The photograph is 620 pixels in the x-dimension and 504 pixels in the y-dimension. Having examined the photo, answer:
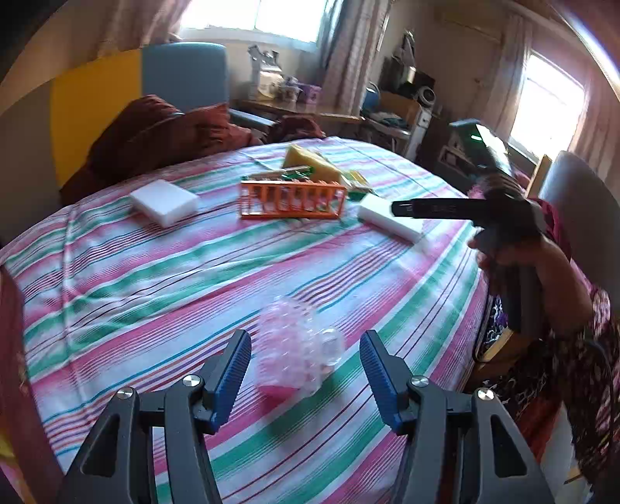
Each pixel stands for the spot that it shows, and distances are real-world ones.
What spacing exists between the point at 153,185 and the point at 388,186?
0.43 m

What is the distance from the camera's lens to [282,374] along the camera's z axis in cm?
13.1

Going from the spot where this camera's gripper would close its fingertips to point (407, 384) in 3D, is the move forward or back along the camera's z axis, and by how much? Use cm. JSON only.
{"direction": "back", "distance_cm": 5.8}

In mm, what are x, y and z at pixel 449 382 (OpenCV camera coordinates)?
(130, 101, 168)

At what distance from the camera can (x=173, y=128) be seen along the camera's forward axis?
303 millimetres

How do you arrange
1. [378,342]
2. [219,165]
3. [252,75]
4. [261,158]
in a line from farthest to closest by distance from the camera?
[252,75] → [261,158] → [219,165] → [378,342]

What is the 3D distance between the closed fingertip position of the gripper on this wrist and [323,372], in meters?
0.04

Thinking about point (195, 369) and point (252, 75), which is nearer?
point (195, 369)

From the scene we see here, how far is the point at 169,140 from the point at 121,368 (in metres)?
0.36

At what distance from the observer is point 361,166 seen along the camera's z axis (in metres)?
0.51

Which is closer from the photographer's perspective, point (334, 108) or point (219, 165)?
point (219, 165)

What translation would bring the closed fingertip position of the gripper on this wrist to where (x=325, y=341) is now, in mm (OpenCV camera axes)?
(14, 13, 24)

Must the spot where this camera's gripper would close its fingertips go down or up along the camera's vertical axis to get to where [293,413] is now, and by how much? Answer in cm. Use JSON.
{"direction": "down", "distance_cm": 6.0}

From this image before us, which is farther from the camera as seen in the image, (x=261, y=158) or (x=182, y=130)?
(x=261, y=158)

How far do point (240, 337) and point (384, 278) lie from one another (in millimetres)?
183

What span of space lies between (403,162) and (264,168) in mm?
465

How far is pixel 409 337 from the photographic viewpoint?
0.646 ft

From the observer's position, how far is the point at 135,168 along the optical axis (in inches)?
12.46

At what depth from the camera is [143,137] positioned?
0.953ft

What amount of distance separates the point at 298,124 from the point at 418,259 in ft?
1.67

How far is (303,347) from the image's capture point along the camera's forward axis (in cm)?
14.4

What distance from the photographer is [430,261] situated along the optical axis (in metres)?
0.29

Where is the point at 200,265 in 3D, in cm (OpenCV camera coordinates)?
(-10.2, -0.5, 21.8)

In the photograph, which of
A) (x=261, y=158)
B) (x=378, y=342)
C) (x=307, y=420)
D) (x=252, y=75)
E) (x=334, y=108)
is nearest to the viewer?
(x=378, y=342)

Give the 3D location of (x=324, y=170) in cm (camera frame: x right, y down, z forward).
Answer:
(2.8, -14.7, 33.0)

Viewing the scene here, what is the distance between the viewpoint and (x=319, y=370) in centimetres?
14.1

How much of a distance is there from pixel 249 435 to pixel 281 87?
146.7cm
